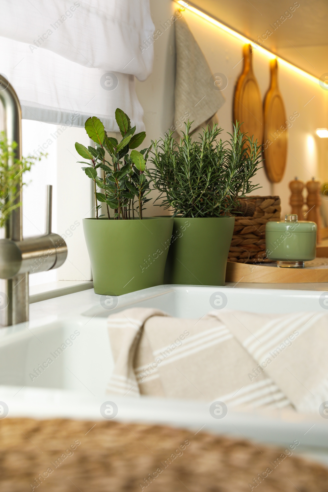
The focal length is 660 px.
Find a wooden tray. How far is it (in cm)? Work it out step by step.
Location: (275, 130)
Endpoints: (273, 60), (276, 182)
Size in the image = sqrt((276 - 273)^2 + (182 - 60)^2) = 122 px
Actual size ≈ 41.3 cm
Distance = focal length * actual size / size in the image = 660 * 41.3 / 122 = 223.4 cm
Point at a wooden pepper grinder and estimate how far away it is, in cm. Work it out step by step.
Location: (314, 205)
Endpoints: (312, 178), (317, 242)
Size in the image = sqrt((317 - 312)^2 + (242 - 178)^2) = 64 px
Actual size ≈ 21.8 cm
Distance = focal length * actual size / size in the image = 660 * 21.8 / 64 = 224.8 cm
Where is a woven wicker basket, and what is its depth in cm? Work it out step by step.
Location: (253, 229)
Endpoints: (240, 262), (265, 196)
Size in the image = sqrt((265 - 240)^2 + (262 - 196)^2) = 71 px
Actual size ≈ 15.0 cm
Distance = focal length * actual size / size in the image = 660 * 15.0 / 71 = 139.4 cm
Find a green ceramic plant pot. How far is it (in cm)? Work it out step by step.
Location: (127, 253)
Endpoints: (91, 264), (169, 240)
Size in the image = sqrt((169 - 91)^2 + (264 - 240)^2) = 82 px
Actual size ≈ 14.2 cm
Distance = focal length * actual size / size in the image = 660 * 14.2 / 82 = 114.3 cm
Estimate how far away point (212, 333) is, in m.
0.857
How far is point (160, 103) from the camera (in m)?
1.451
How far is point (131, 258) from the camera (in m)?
1.136
